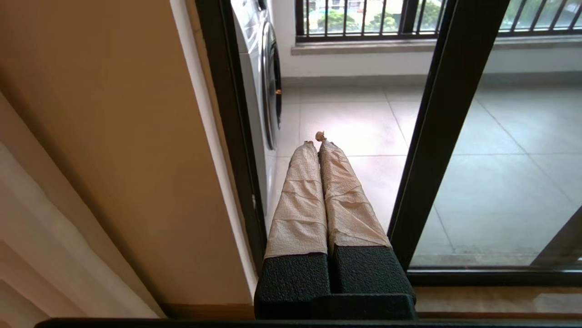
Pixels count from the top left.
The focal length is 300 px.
The spot at (106, 122) has a depth from the camera of 50.6 centimeters.
In camera coordinates, the spot at (13, 224) has a depth of 48.2 centimeters.
In camera coordinates, the spot at (318, 45) has a depth of 224.4 centimeters.
The real-world distance between the spot at (263, 83) and the spot at (327, 73) is approximately 144.9 centimeters.
The camera sees the spot at (263, 83) at a depth of 101.6 centimeters.
The image puts the spot at (438, 127) at a depth of 58.5 centimeters.
